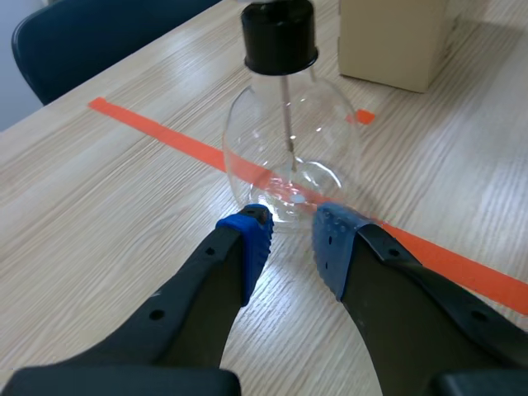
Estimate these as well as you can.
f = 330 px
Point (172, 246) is 0.000 m above the table.
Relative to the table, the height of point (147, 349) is 0.135 m.
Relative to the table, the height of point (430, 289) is 0.116 m.
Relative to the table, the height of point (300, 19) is 0.136 m.
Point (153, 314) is 0.129 m above the table.
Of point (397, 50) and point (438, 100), point (397, 50) is higher.
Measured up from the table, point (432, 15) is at 0.071 m.
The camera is 0.198 m above the table.
